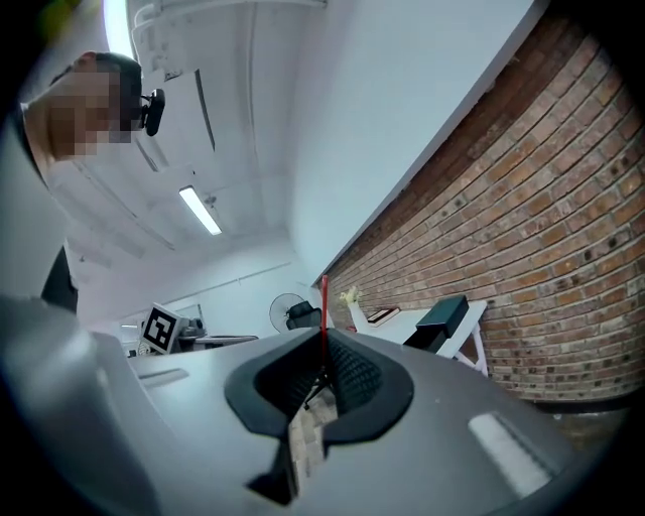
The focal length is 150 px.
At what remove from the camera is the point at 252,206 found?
2.714 metres

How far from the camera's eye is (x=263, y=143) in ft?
5.521

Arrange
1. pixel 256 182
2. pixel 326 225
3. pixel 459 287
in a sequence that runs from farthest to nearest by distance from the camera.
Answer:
pixel 256 182
pixel 326 225
pixel 459 287

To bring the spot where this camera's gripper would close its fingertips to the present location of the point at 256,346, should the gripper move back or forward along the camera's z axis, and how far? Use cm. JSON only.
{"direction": "back", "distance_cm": 3.3}

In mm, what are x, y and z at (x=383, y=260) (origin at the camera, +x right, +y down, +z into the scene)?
(446, 47, 1119)

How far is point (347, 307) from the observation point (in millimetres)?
2062

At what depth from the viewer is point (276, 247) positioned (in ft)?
11.482

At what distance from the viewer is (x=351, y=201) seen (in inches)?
40.46

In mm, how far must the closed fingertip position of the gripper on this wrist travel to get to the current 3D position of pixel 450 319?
633

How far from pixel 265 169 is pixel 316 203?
4.103 ft

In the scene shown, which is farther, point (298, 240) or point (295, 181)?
point (298, 240)

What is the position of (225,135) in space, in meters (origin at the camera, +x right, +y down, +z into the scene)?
(-1.248, -1.484, 1.396)

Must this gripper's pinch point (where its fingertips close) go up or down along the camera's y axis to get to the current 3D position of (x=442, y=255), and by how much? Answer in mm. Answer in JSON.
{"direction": "up", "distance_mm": 47}

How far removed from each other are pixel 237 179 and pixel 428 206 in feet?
8.368

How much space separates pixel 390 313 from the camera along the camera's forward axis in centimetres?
104.4

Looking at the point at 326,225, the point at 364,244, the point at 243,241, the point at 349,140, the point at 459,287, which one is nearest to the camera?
the point at 459,287

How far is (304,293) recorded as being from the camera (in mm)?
3242

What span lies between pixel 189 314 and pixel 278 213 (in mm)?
3085

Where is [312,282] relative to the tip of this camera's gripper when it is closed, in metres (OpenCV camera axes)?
(-0.231, 0.495, 2.780)

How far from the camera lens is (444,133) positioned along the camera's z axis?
1.291ft

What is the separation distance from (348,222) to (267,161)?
174.1 cm

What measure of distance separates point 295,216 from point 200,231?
2.371m

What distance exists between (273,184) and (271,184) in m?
0.035

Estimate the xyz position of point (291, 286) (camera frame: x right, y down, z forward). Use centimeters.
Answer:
(-73.7, 71.3, 324.6)

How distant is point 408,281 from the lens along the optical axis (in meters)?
0.934

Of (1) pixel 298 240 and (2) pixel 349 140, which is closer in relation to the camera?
(2) pixel 349 140

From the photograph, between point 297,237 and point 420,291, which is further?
point 297,237
